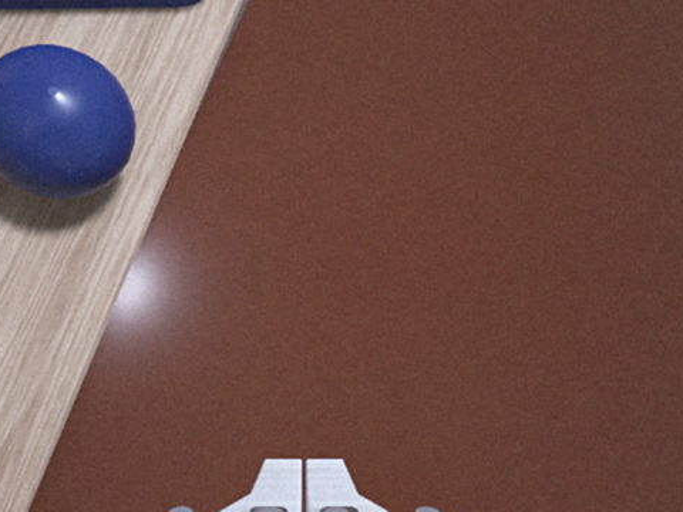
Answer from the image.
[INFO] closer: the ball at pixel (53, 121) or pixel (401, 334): The ball at pixel (53, 121).
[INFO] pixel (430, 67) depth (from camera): 5.0 ft.
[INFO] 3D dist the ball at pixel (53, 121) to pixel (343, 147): 4.0 ft.
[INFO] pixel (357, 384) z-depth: 4.2 ft.
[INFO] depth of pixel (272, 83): 4.2 ft.
